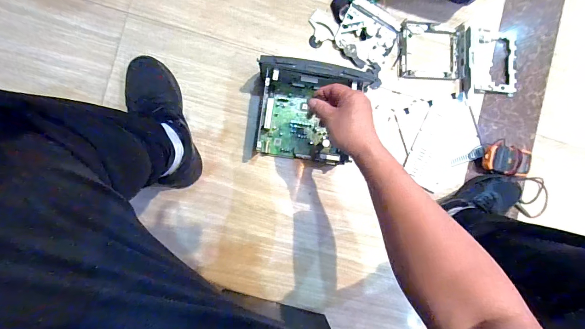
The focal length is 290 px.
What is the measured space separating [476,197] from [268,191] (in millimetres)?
429

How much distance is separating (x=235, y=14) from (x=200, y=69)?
0.14 meters

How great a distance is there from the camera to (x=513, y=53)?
696mm

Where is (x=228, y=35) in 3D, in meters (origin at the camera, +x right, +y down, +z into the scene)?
(-0.140, -0.282, 0.641)

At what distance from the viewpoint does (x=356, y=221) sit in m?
0.66

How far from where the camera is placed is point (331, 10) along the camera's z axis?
0.65 meters

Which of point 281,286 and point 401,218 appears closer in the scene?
point 401,218

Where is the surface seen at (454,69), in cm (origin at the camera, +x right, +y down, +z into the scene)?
(37.7, -22.1, 68.4)

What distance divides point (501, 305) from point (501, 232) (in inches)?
9.09

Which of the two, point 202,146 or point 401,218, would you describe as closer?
point 401,218

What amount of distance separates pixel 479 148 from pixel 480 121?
67 mm

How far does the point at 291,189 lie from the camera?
2.109 feet

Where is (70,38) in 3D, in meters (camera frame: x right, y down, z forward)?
(-0.470, -0.267, 0.621)

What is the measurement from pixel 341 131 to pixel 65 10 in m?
0.66

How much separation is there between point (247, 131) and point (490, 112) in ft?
1.86

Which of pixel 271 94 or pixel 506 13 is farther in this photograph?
pixel 506 13

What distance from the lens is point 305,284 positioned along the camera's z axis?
2.091 ft

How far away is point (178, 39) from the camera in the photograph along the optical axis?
0.64 metres

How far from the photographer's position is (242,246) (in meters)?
0.62

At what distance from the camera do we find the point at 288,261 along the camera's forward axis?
63.7 centimetres

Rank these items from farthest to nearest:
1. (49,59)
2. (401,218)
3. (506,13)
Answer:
(506,13), (49,59), (401,218)

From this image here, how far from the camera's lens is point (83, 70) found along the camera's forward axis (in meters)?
0.62

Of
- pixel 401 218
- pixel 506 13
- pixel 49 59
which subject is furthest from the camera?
pixel 506 13
